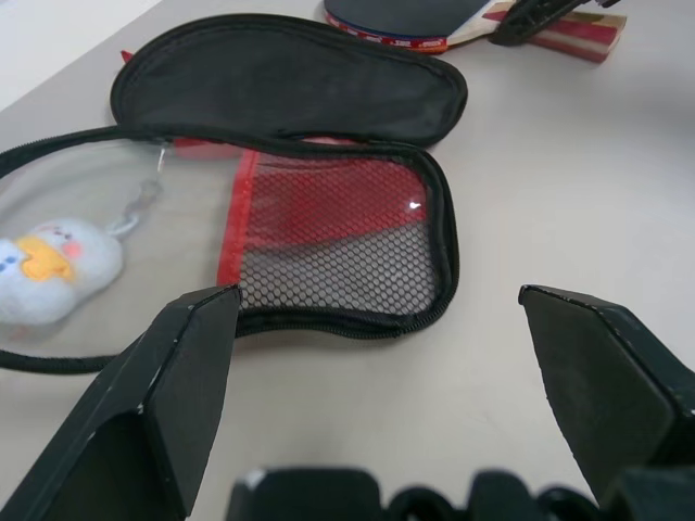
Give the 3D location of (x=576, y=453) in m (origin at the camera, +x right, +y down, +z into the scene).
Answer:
(0.043, 0.036, 0.080)

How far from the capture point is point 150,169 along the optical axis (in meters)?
0.282

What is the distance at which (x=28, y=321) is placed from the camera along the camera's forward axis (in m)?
0.213

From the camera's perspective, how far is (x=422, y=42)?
0.323 metres

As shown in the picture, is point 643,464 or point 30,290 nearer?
point 643,464

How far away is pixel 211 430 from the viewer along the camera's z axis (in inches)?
3.20

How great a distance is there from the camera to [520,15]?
1.028 ft

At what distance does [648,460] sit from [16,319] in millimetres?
257

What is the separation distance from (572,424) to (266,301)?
151mm

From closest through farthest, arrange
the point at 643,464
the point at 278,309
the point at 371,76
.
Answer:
the point at 643,464 → the point at 278,309 → the point at 371,76

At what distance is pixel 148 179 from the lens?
0.912 ft

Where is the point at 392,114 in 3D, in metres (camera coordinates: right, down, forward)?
(0.031, -0.101, 0.291)

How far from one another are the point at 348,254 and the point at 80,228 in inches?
5.79

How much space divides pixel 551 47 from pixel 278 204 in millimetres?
246

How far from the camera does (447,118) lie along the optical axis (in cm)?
28.6

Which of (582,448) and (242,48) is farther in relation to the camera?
(242,48)

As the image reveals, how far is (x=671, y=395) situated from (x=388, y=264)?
16.8 centimetres

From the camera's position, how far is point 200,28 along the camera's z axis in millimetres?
356

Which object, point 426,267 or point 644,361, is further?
point 426,267

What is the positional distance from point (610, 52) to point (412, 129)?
170 millimetres

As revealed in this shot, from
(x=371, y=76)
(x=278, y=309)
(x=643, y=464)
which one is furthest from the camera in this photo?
(x=371, y=76)

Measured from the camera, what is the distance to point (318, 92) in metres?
0.308

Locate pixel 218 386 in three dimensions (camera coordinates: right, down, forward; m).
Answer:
(-0.026, 0.025, 0.087)
